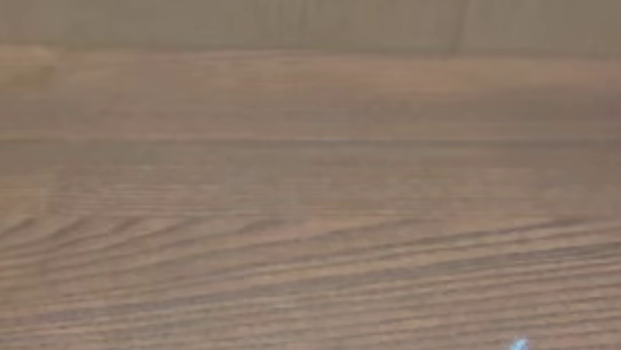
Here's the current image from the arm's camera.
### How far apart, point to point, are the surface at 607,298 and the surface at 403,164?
Estimated: 14.6 cm.

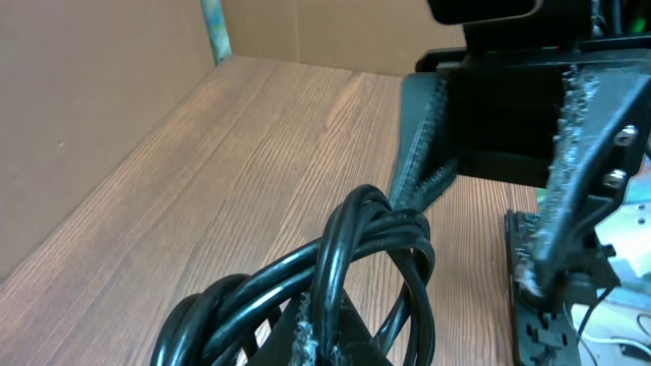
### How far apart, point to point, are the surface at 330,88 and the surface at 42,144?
Estimated: 59.2 cm.

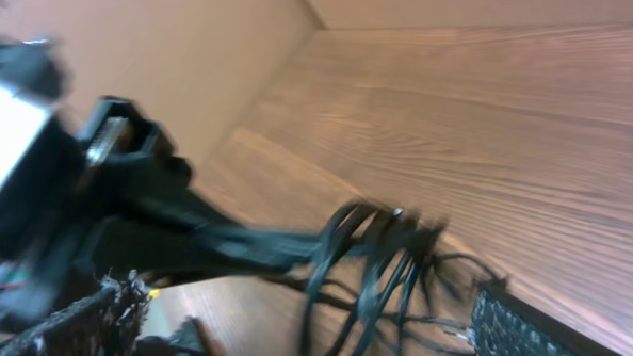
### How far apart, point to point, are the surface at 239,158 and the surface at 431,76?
Estimated: 49.9 cm.

